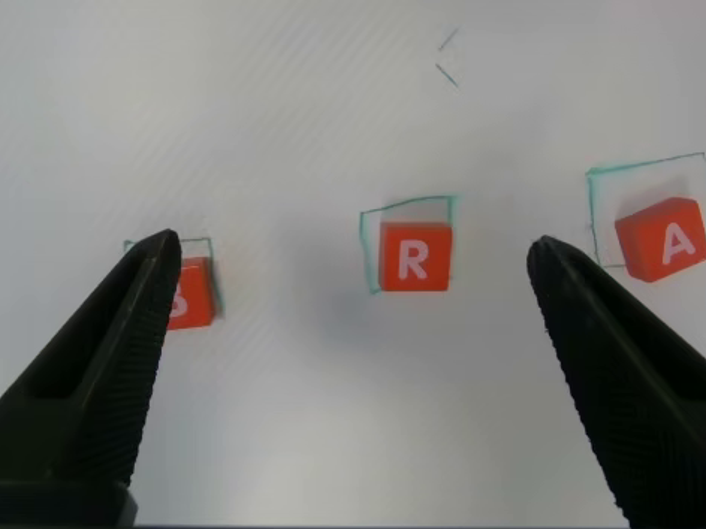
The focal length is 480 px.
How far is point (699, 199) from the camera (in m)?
0.225
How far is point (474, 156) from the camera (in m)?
0.216
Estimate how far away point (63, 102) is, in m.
0.205
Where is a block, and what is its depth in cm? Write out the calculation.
Pixel: (661, 236)
Edge pixels: (649, 206), (676, 271)
Apparent size = √((676 - 649)² + (271 - 206)²) = 70 px
Actual size ≈ 3.2 cm
Distance from the camera = focal length × actual size / apparent size = 480 × 3.2 / 70 = 21.9 cm
